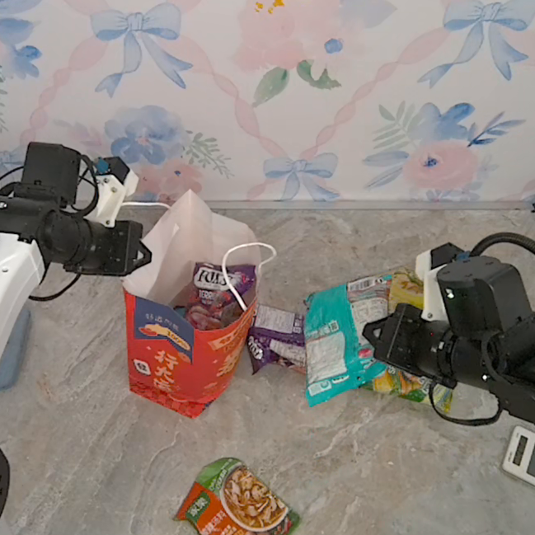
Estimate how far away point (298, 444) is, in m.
0.921
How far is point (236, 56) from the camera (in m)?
1.026
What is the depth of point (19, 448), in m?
0.915
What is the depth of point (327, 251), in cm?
116.4
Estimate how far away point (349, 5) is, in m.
0.957
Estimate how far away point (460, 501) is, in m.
0.869
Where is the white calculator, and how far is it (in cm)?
(517, 457), 89.2 cm
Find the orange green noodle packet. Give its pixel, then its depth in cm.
(245, 523), 83.9 cm
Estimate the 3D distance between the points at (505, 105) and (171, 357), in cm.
75.1
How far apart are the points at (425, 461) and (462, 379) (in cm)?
35.8
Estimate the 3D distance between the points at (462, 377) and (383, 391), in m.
0.378
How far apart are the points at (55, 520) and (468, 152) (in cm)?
96.3
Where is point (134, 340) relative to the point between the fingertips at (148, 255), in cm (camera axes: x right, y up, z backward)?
-1.8, -11.4, 0.7
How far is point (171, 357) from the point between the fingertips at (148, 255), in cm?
14.2
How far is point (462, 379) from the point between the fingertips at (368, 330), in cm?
16.5
